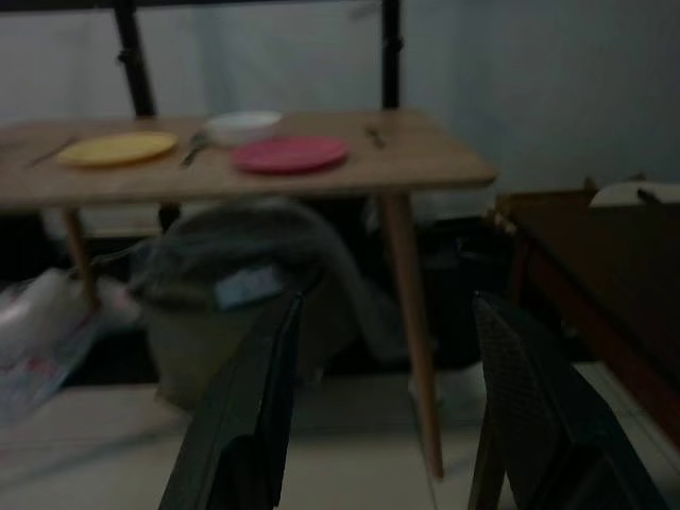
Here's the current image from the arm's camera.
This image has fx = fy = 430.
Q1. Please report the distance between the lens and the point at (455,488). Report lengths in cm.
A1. 86.5

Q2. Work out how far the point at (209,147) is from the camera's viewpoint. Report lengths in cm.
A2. 79.5

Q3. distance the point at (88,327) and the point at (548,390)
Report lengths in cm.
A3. 144.0

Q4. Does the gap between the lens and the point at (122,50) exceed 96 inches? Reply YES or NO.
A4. NO

